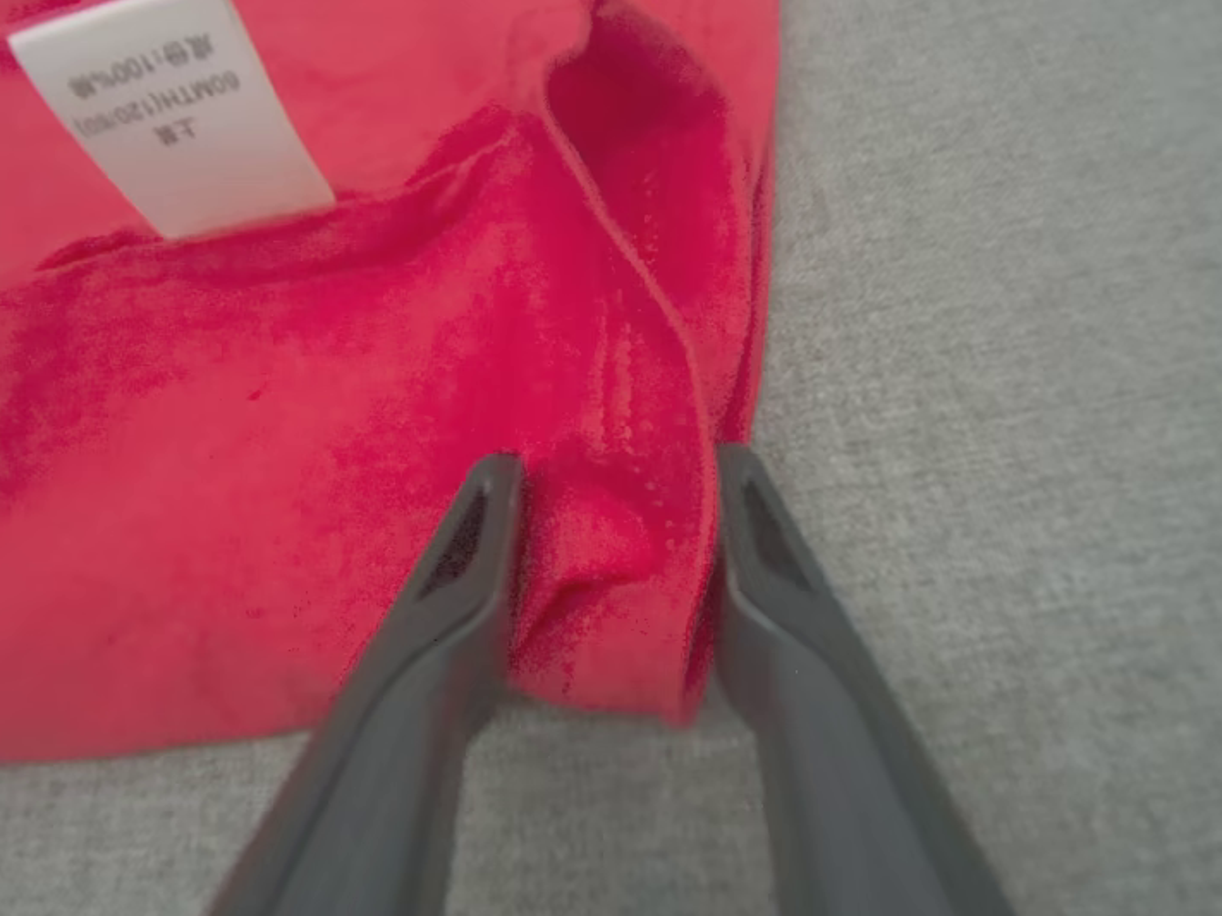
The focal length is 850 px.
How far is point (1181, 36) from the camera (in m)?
0.121
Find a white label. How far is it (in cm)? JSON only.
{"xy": [148, 74], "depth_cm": 10.3}
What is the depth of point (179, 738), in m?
0.113
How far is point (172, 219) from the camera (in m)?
0.123
